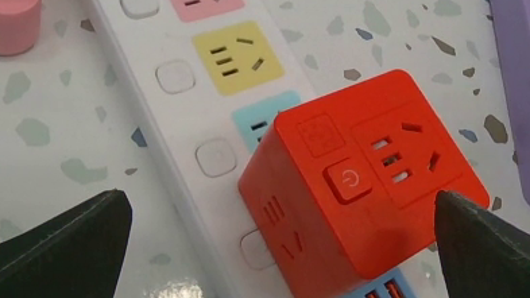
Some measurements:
(1) Rotate this image 180 degrees: would the red cube adapter at <347, 171> then appear lower than the long white power strip at <194, 43>?
Solution: no
(2) Printed on a clear overhead transparency and flipped over, which side of the red cube adapter at <347, 171> would the long white power strip at <194, 43> show up on, right or left?
Solution: right
(3) From the camera's view, would pushing the long white power strip at <194, 43> on its right side make it slide toward the red cube adapter at <347, 171>?
Solution: no
